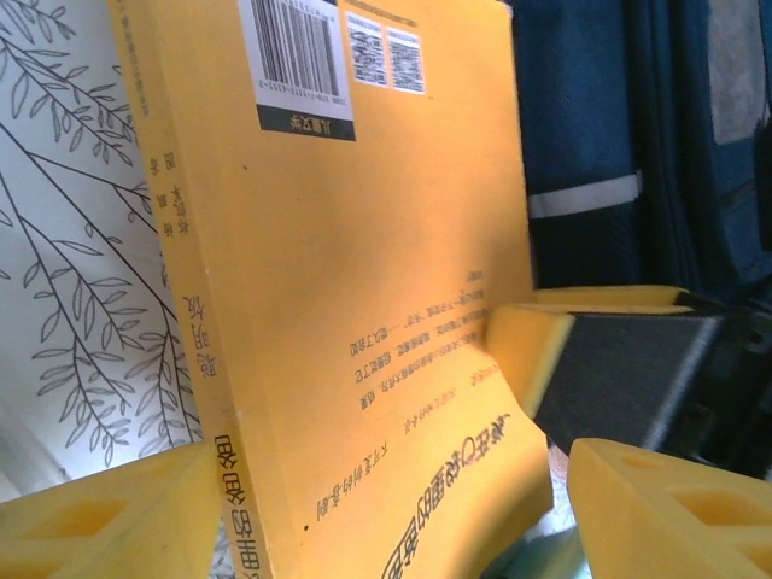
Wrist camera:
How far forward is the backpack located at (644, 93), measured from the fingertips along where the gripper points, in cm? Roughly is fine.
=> 15 cm
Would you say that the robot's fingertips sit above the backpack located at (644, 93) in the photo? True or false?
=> false
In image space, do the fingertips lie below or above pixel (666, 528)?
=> above
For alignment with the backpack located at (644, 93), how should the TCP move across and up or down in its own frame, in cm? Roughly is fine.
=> 11 cm right, 6 cm up
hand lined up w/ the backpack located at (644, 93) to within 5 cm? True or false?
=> false
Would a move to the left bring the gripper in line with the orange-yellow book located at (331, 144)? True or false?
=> true
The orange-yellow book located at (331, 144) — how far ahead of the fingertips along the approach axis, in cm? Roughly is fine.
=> 5 cm
